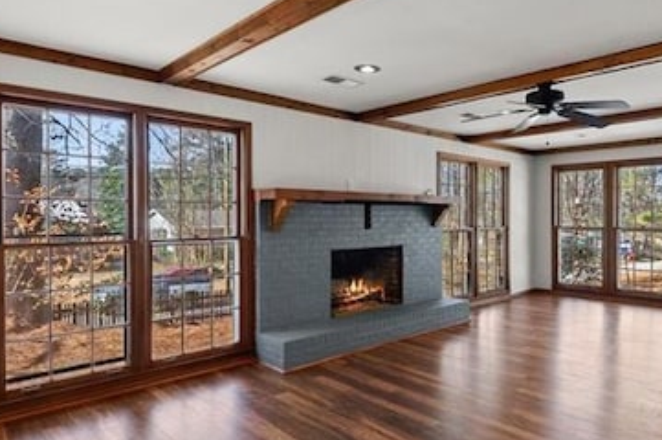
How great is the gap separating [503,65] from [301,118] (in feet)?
7.38

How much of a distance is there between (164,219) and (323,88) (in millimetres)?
1831

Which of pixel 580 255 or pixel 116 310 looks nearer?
pixel 116 310

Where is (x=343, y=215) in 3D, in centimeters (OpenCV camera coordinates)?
(19, -5, 548)

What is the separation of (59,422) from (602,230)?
7269 millimetres

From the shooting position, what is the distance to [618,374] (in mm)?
3803

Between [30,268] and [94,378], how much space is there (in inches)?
37.3

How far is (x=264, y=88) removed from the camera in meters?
4.77

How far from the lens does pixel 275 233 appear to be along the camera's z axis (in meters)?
4.97

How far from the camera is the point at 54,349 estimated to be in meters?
4.05

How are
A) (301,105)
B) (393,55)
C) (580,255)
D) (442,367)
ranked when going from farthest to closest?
(580,255) → (301,105) → (442,367) → (393,55)

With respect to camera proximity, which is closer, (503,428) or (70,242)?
(503,428)

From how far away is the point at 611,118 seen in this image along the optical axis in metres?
5.22

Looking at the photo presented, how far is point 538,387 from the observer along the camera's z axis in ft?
12.0

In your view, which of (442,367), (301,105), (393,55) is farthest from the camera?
(301,105)

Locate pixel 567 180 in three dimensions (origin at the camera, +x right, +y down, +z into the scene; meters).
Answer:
(4.09, -0.68, 7.81)

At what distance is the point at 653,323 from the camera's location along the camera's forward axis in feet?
18.0

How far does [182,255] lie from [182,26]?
2.04m

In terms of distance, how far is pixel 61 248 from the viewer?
404cm

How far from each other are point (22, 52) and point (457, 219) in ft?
17.5

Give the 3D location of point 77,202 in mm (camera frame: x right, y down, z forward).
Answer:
(-1869, -134, 4116)

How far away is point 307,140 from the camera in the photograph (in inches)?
209
